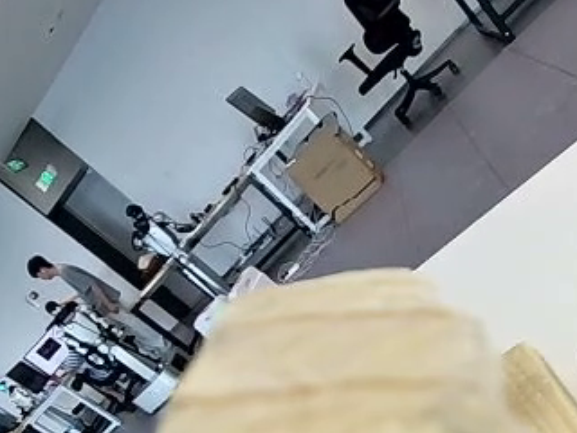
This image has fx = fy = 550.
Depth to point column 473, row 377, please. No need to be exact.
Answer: 6 cm
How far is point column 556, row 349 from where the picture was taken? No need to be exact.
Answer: 29 cm
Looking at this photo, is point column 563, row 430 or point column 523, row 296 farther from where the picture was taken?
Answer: point column 523, row 296
